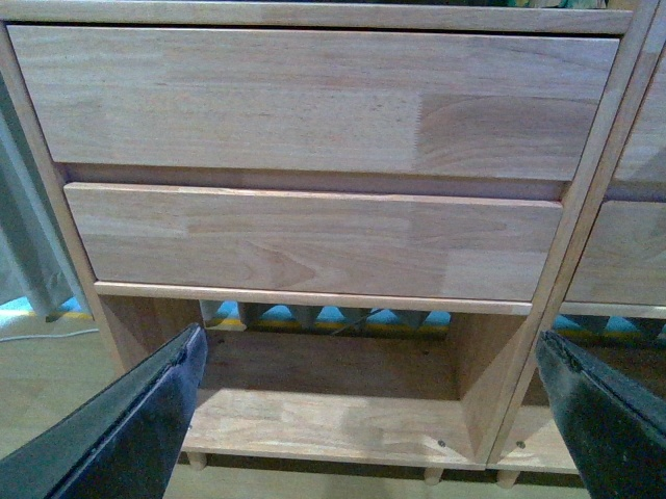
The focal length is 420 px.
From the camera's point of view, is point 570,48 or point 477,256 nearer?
point 570,48

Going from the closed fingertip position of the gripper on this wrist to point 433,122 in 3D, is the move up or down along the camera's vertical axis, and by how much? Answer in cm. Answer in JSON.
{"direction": "up", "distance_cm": 14.6}

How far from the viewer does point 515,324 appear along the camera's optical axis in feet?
1.744

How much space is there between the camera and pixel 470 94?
37.1 centimetres

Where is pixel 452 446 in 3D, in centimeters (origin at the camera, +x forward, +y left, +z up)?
(67.2, -19.5, -31.1)

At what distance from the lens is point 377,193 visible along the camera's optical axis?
435 millimetres

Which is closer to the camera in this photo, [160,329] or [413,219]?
[413,219]

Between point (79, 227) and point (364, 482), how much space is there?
1.973 ft

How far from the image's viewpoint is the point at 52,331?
1.019 metres

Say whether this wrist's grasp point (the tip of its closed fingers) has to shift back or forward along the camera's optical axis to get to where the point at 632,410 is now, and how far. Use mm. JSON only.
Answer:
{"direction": "back", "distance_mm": 29}

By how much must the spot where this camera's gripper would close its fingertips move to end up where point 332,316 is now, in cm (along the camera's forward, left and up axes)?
(83.3, 0.9, -11.6)

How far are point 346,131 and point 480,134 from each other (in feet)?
0.415

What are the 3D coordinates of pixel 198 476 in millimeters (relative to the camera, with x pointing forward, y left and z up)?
(723, 236, -389)

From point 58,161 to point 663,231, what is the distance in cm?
64.5

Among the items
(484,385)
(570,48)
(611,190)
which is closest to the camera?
(570,48)

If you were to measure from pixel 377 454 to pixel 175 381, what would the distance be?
0.656 m

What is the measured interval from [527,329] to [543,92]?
0.924 feet

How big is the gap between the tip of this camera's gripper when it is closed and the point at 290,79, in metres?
0.329

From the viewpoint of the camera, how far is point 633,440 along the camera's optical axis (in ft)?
0.239

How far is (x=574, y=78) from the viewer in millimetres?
360

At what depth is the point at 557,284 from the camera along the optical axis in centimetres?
47.4

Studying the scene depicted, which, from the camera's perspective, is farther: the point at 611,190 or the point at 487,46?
the point at 611,190

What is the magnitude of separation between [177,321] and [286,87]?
20.69 inches

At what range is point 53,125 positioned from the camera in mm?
410

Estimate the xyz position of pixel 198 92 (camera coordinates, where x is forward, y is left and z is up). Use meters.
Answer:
(0.383, 0.125, 0.152)

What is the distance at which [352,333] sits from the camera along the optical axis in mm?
921

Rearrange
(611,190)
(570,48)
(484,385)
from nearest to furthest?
(570,48), (611,190), (484,385)
